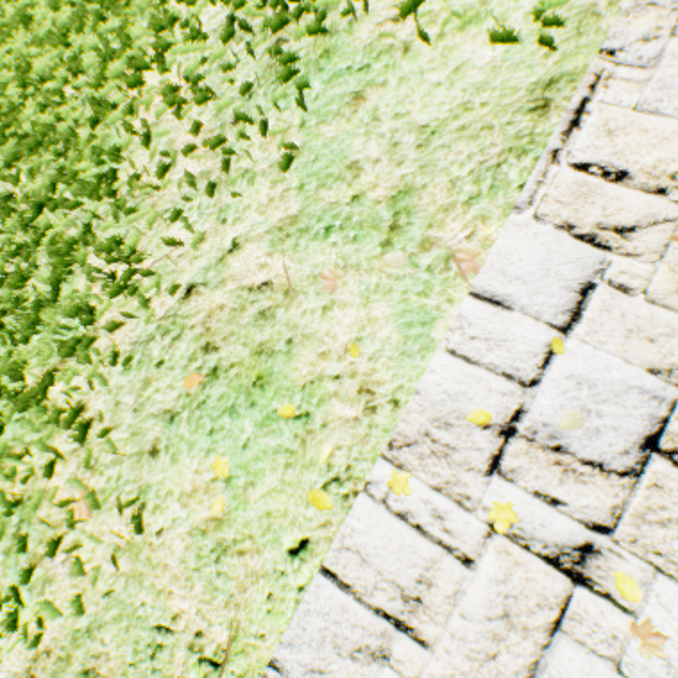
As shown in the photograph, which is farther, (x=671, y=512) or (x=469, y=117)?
(x=469, y=117)

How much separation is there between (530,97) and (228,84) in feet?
4.56

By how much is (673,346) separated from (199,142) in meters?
2.01

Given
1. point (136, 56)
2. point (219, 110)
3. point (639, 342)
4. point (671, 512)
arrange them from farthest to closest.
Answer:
point (136, 56), point (219, 110), point (639, 342), point (671, 512)

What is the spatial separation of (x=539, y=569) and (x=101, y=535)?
157cm

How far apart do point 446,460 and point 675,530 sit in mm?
601

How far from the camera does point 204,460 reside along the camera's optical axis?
2215mm

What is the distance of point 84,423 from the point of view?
2.37m

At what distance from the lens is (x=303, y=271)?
2.28 m

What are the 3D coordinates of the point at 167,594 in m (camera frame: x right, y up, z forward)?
(-0.63, -0.91, 2.14)

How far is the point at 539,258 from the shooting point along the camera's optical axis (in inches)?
77.6

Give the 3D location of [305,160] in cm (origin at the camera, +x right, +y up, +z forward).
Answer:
(-15, 78, 241)

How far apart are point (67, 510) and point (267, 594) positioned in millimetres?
881

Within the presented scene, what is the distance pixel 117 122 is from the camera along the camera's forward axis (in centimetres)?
281

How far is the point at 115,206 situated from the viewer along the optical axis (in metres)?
2.62

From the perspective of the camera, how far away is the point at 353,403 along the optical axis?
82.7 inches

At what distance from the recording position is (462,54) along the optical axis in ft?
7.56

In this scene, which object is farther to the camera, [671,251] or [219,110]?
[219,110]

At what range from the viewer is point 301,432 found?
83.9 inches

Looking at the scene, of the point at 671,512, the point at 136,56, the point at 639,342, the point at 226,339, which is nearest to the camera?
the point at 671,512

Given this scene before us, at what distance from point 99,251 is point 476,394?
181cm

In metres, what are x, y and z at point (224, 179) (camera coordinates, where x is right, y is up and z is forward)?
(-0.53, 0.73, 2.51)

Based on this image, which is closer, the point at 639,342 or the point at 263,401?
the point at 639,342
